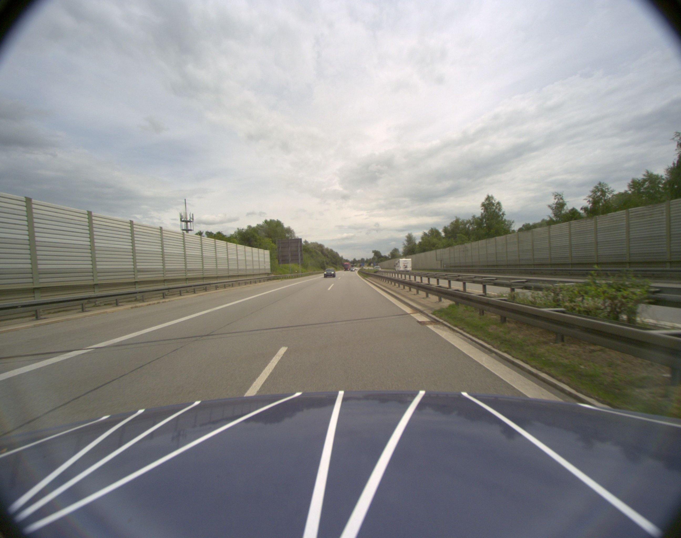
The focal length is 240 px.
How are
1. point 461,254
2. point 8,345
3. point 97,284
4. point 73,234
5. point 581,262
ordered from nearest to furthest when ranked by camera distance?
1. point 8,345
2. point 73,234
3. point 97,284
4. point 581,262
5. point 461,254

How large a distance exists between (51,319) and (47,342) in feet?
12.9

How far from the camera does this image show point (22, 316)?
712cm

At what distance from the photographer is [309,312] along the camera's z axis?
904 cm

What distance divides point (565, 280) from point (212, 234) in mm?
47020

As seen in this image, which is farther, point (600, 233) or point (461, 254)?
point (461, 254)

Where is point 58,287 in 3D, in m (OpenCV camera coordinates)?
(-10.88, 0.59, 9.18)

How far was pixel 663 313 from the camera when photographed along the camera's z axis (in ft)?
11.2

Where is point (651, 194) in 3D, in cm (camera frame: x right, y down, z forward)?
(3328, -827, 2570)

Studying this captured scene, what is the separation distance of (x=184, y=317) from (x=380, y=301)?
7987mm

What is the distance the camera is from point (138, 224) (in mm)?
12889

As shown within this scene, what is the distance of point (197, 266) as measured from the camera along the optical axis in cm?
1780

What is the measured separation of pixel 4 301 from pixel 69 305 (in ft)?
5.00

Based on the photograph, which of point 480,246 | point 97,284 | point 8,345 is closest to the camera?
point 8,345

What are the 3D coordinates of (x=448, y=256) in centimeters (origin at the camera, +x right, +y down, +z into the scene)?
(1995, -282, 4468)

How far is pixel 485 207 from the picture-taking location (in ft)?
146

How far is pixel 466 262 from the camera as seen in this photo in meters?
37.7

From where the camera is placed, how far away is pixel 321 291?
54.8 ft

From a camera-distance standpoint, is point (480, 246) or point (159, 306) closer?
point (159, 306)

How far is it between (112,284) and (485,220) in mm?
51531

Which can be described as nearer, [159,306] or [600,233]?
[159,306]

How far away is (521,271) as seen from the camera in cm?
2382

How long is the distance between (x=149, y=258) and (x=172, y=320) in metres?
7.75
